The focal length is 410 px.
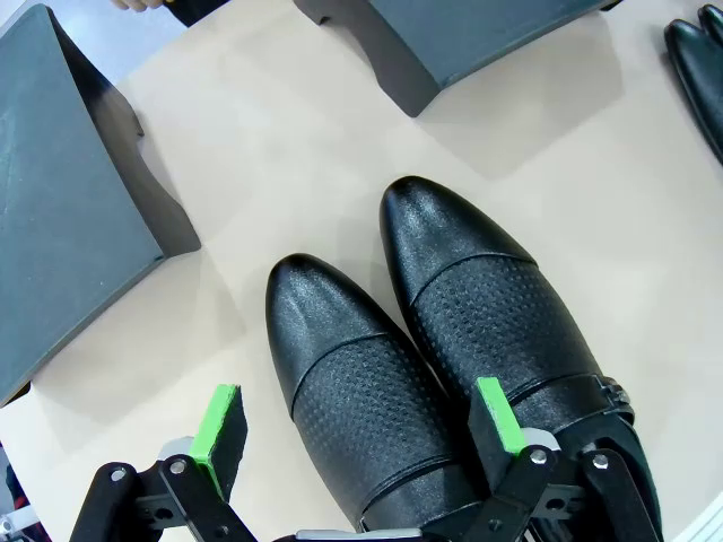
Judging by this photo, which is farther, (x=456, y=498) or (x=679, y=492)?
(x=679, y=492)

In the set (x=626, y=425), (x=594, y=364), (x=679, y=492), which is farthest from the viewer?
(x=679, y=492)

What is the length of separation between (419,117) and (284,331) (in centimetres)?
17.0

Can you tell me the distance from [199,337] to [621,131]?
0.344 m

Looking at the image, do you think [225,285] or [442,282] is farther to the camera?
[225,285]

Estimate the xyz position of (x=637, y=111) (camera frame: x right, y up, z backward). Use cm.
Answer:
(21.9, 13.1, -25.3)

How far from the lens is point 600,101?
0.257 meters

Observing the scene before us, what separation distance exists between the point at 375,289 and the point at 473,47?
0.523ft

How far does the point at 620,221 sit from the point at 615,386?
136 mm

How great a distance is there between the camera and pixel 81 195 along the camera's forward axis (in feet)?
0.662

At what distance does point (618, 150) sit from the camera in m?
0.251

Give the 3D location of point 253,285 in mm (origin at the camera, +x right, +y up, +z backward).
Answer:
(-71, -5, -265)

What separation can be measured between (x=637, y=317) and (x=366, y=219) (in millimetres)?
199

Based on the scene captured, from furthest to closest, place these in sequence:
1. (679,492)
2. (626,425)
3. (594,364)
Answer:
(679,492) → (594,364) → (626,425)

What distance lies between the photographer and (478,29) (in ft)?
0.667

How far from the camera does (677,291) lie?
0.234 meters

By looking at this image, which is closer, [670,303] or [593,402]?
[593,402]

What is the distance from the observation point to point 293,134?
10.87 inches

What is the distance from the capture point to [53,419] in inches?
10.62

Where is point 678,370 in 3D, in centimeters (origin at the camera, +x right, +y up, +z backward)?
(22.9, -6.8, -22.7)

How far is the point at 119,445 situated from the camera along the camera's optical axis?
26.1 centimetres

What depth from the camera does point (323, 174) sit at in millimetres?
270

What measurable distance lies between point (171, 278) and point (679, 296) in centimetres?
36.9
